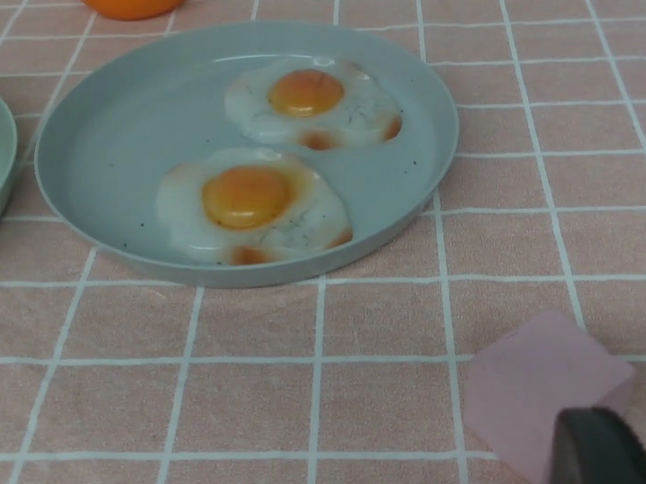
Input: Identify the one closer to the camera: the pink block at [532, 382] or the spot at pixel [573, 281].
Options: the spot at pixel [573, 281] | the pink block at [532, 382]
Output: the pink block at [532, 382]
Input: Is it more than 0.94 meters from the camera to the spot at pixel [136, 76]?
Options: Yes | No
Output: No
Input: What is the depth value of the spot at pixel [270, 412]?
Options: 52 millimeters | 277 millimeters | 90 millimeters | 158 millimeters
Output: 277 millimeters
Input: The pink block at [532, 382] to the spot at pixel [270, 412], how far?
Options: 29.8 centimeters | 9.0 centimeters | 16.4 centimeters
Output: 9.0 centimeters
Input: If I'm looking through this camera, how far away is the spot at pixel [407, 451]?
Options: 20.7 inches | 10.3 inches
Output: 10.3 inches
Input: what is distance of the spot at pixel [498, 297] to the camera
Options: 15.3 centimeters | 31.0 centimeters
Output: 31.0 centimeters
